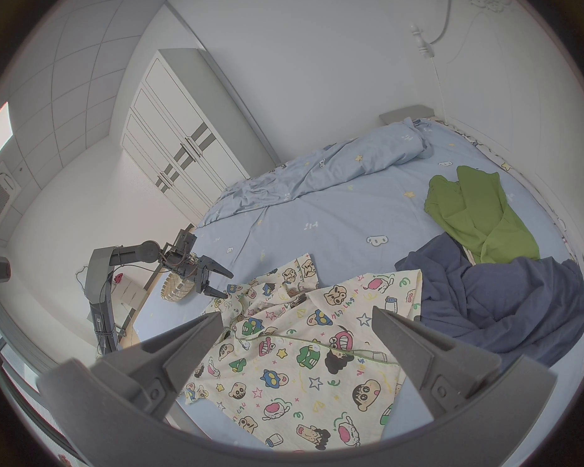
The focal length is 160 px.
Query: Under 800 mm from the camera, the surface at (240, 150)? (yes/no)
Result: No.
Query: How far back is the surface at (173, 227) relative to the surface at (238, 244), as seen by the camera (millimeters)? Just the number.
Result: 2272
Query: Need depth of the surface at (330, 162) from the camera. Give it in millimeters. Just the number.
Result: 690
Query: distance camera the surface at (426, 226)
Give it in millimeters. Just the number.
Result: 323
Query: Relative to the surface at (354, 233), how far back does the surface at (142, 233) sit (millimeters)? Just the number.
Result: 2074
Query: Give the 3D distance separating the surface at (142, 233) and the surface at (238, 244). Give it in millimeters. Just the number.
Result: 3236
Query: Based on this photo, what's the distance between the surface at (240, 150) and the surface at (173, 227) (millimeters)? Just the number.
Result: 2691
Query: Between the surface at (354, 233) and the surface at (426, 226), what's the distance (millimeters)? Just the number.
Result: 189
